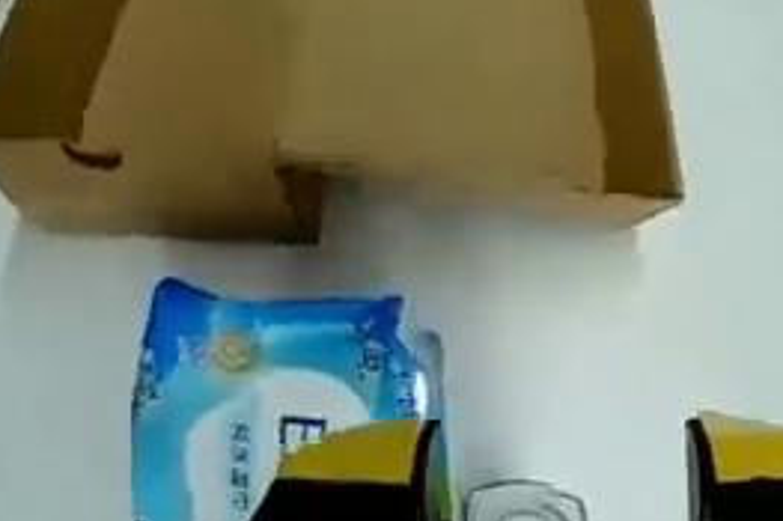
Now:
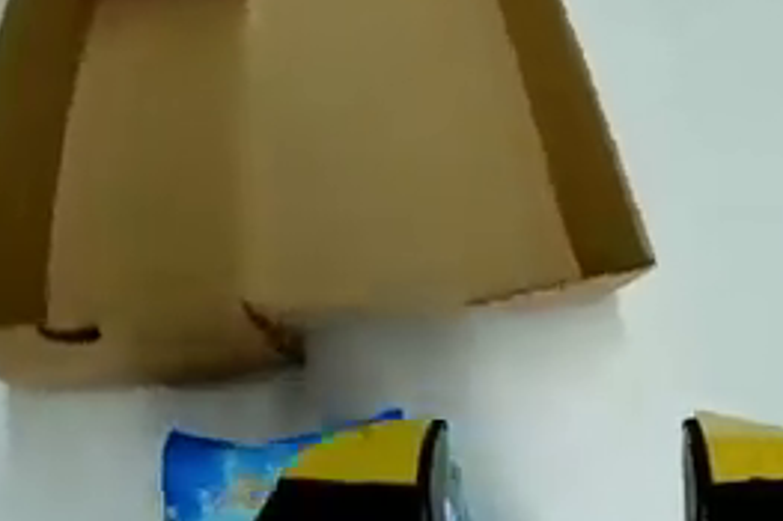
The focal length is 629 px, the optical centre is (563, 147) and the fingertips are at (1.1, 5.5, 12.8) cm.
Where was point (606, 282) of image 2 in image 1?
[631, 207]
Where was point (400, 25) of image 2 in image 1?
out of view
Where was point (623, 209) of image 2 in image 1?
[662, 141]
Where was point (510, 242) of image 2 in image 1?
[547, 142]
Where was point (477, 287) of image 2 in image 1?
[507, 183]
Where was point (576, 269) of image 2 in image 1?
[602, 183]
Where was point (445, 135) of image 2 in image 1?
[502, 38]
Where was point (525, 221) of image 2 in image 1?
[565, 130]
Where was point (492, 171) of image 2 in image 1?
[542, 81]
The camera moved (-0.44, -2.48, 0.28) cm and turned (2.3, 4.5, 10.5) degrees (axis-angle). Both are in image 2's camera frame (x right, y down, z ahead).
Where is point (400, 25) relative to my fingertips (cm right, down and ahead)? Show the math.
In image 1: out of view, so can't triangulate
Depth ≈ 29.8 cm
Right of the camera ≈ -8.0 cm
Down from the camera ≈ -6.0 cm
From the fingertips = (right, down, depth) - fingertips = (-8.0, -6.0, 29.8) - (1.1, 5.5, 12.8) = (-9.1, -11.5, 17.0) cm
Between the fingers? no
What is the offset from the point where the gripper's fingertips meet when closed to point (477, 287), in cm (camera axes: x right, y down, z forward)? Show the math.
In image 1: (507, 183)
Lens distortion: small
Without the rotation = (507, 183) rotated by (-2.3, -4.5, -10.5) degrees = (467, 223)
Parallax in y = 223 - 287 = -64 px
Pixels from centre = 223 - 147 = 76 px
Depth = (focal length × move down - pixels from centre × move ahead) / parallax = (629 × (-2.48) - 76 × 0.28) / (-64) = (-1559.92 - 21.28) / (-64) = -1581.2 / (-64) = 24.7 cm
Right of the camera = (x - centre x) × depth / focal length = (477 - 563) × 24.7 / 629 = -3.4 cm
Down from the camera = (y - centre y) × depth / focal length = (287 - 147) × 24.7 / 629 = 5.5 cm
From the fingertips = (right, down, depth) - fingertips = (-3.4, 5.5, 24.7) - (1.1, 5.5, 12.8) = (-4.5, 0.0, 11.9) cm
Between the fingers? no
